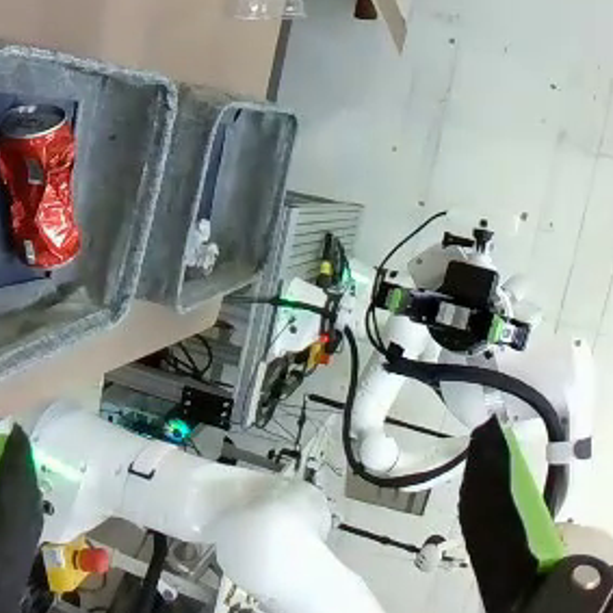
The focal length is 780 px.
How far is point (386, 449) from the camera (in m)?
1.897
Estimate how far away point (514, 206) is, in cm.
342.1
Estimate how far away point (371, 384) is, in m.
1.909
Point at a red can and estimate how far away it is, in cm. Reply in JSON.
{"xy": [33, 133], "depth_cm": 54.4}
